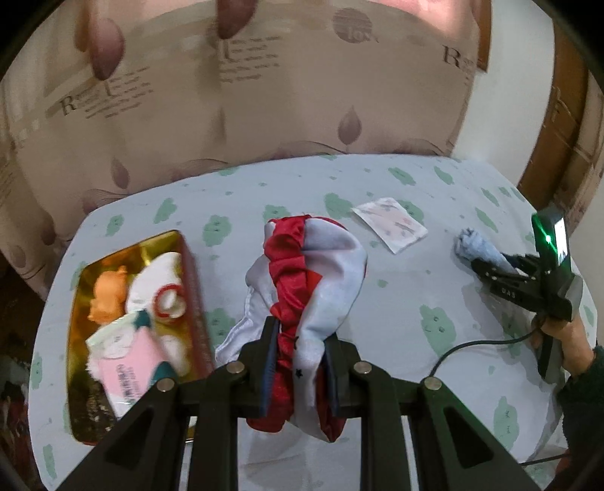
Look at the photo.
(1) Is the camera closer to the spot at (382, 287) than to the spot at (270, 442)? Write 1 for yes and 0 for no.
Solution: 0
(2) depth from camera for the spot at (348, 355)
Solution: Roughly 8.4 cm.
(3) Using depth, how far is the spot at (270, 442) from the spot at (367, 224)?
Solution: Roughly 29.8 cm.
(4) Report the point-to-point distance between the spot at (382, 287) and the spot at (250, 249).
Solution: Roughly 17.1 cm.
